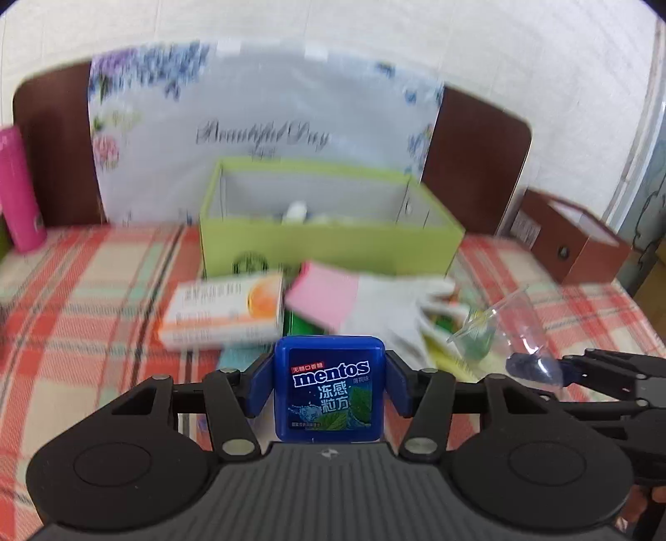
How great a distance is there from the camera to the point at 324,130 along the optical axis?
37.3cm

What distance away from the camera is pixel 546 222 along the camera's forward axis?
47.0 centimetres

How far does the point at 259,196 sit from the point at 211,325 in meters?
0.233

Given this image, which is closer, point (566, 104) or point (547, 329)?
point (547, 329)

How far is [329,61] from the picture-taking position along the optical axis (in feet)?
1.029

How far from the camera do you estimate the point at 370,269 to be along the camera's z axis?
0.331 meters

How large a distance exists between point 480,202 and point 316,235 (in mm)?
365

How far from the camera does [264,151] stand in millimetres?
375

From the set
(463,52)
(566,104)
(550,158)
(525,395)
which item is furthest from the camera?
(550,158)

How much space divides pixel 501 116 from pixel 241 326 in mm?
491

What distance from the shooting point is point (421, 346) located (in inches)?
9.80

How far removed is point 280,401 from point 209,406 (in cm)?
5.1

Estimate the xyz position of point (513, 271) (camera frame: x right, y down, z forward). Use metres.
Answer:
(0.310, -0.018, 0.452)

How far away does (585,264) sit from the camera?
42.4 centimetres

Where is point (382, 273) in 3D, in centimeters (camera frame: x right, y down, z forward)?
(6.0, -0.9, 33.9)

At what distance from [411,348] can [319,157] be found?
282 millimetres

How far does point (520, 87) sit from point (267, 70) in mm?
422

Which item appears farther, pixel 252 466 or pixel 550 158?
pixel 550 158

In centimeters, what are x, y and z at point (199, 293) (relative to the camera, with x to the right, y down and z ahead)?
(-11.9, 1.1, 26.7)

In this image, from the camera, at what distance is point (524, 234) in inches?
20.80

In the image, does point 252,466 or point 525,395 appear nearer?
point 252,466

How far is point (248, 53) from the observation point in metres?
0.286

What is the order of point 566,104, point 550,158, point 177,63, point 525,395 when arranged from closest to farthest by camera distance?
point 525,395 < point 177,63 < point 566,104 < point 550,158
